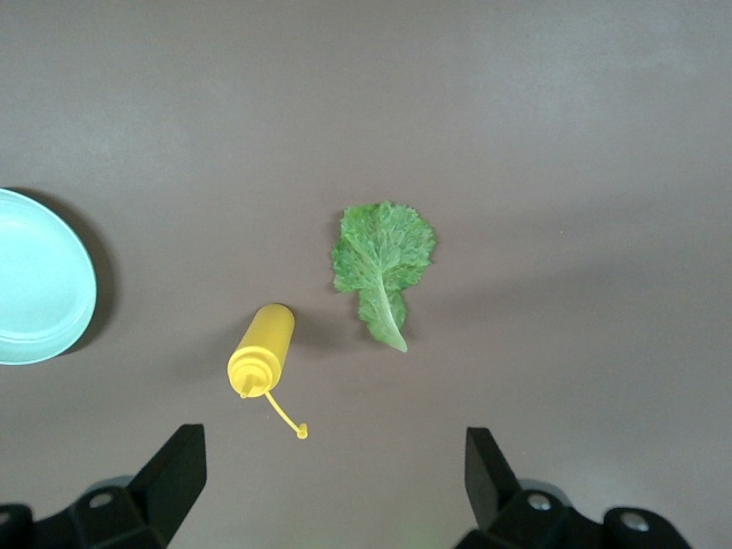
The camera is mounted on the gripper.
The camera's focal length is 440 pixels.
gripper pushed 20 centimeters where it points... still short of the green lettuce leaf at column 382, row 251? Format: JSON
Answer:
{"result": true}
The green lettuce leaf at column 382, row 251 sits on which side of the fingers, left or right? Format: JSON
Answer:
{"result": "right"}
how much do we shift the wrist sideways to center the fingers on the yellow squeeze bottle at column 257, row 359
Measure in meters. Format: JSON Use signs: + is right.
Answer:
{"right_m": -0.084}
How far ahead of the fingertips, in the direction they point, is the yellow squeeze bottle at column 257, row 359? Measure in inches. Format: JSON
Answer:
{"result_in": 8.7}
